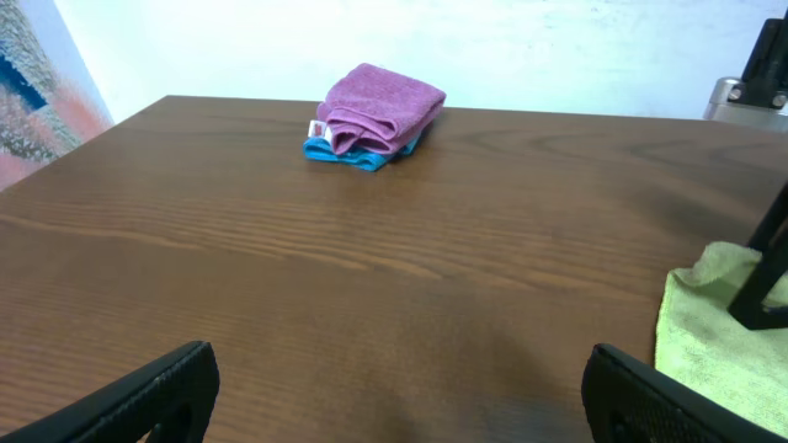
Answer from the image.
left/right shift for the blue cloth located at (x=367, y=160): left by 1.3 in
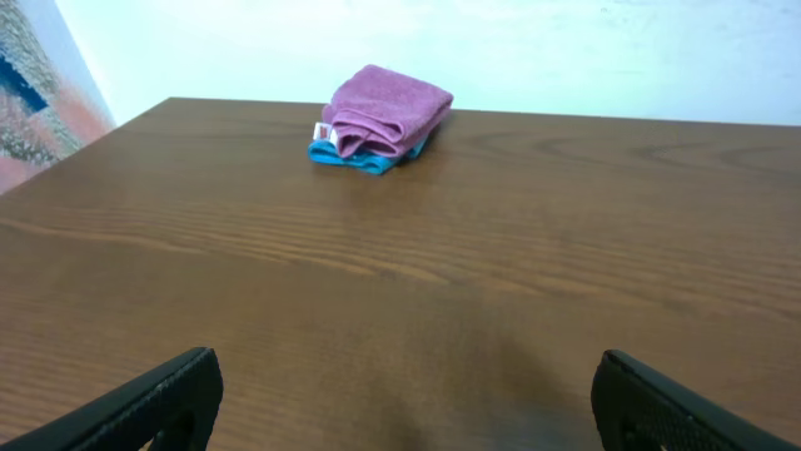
left/right shift for the blue cloth located at (x=368, y=162): left by 1.6 in
